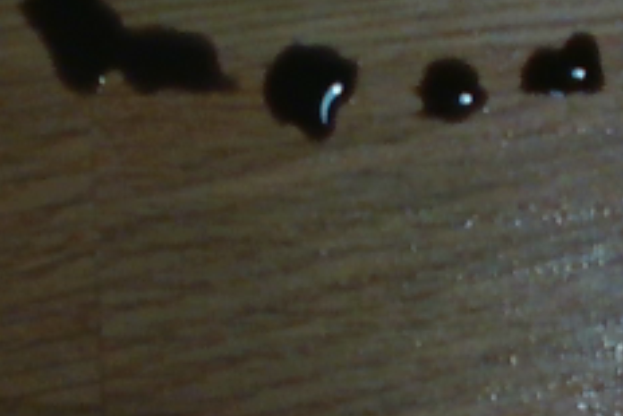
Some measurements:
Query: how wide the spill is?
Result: 1.1 cm
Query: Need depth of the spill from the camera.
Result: 20.7 cm
